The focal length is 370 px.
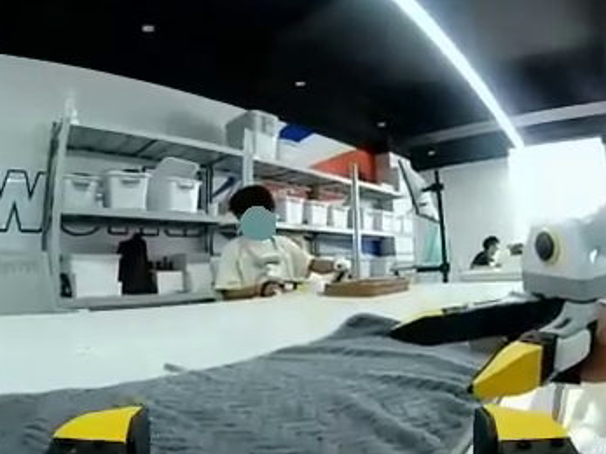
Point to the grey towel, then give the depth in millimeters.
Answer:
[266,451], 224 millimeters

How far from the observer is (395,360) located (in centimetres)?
44.9

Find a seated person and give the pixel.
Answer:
[259,250]

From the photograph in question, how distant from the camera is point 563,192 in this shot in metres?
4.544

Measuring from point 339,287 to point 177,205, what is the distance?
145.7 centimetres

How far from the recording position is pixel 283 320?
34.75 inches

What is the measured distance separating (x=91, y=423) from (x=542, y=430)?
130mm

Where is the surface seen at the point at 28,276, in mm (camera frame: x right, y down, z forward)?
(-1621, 267, 1730)

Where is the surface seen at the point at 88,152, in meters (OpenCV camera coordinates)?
(-1.680, -0.603, 2.512)

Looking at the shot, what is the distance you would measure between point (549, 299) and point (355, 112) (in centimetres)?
455.1

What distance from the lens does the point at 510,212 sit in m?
5.153

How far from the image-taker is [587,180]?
425.6 centimetres

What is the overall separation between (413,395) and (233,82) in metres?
3.720

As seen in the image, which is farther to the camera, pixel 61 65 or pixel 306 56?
pixel 306 56

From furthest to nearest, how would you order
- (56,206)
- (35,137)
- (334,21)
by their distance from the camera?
(334,21), (35,137), (56,206)

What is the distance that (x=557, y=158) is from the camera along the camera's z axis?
462.2cm

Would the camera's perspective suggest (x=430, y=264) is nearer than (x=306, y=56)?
Yes

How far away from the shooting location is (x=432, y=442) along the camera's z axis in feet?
0.714

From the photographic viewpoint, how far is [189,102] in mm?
3368
